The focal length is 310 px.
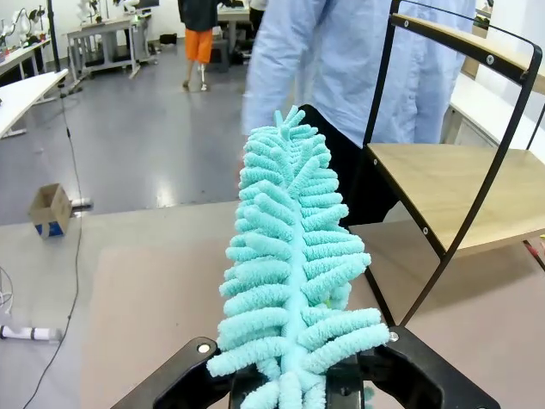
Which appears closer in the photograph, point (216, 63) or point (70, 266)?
point (70, 266)

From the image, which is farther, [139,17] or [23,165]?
[139,17]

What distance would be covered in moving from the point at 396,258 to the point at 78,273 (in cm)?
158.3

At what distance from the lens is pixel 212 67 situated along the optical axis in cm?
398.0

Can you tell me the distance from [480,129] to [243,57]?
3.758 meters

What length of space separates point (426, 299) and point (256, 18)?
3225 mm

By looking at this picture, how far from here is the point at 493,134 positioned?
0.912 metres

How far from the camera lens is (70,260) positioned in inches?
58.10

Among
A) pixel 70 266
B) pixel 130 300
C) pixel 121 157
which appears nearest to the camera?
pixel 130 300

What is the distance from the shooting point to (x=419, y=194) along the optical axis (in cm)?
32.8

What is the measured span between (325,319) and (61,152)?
299.0 centimetres

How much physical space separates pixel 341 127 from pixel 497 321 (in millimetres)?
497

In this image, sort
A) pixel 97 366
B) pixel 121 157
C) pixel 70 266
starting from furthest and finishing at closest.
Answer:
1. pixel 121 157
2. pixel 70 266
3. pixel 97 366

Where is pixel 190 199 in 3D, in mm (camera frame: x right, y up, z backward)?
(-518, 33, -1923)

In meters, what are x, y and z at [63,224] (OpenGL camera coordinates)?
(-1.279, -0.116, -1.604)

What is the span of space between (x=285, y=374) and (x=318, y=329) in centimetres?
1.8

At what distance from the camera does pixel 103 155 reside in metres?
2.284

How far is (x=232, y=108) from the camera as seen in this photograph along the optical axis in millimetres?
2990

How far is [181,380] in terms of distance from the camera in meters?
0.080

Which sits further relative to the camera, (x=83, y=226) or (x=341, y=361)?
(x=83, y=226)

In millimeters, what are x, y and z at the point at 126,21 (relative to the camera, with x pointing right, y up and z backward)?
(-1844, 2327, -3169)

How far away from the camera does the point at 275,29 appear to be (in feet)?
1.700

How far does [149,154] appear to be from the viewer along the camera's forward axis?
2.298 meters
